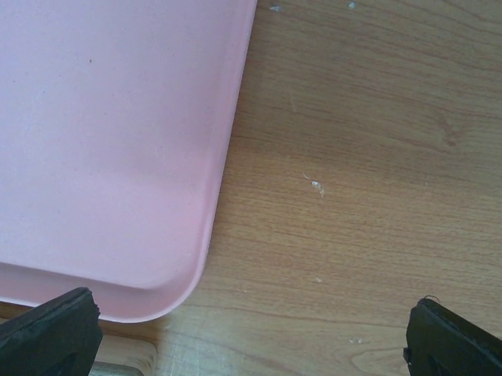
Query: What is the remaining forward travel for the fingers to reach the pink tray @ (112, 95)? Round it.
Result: Approx. 0.08 m.
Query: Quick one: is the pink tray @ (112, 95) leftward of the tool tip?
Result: Yes
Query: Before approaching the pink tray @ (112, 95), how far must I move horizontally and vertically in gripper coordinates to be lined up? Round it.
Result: 0.07 m to the left and 0.05 m up.
